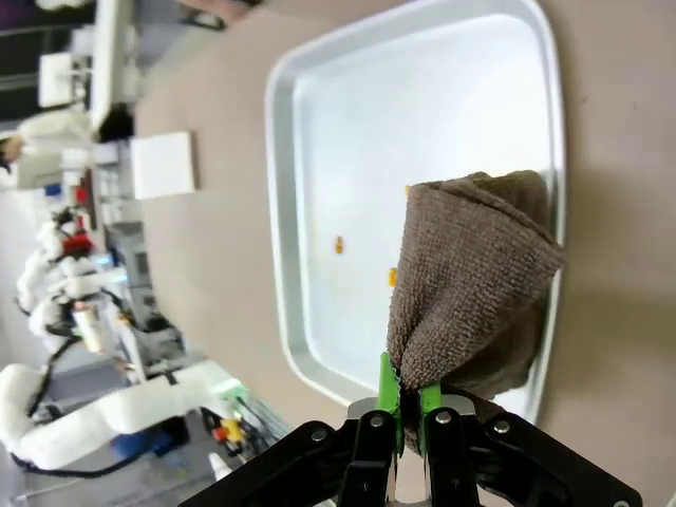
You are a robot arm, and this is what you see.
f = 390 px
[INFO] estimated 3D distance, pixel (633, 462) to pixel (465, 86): 28.9 cm.
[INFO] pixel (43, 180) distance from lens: 462.3 cm.
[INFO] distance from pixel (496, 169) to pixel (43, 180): 640.8 cm.
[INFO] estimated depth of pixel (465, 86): 23.9 cm.
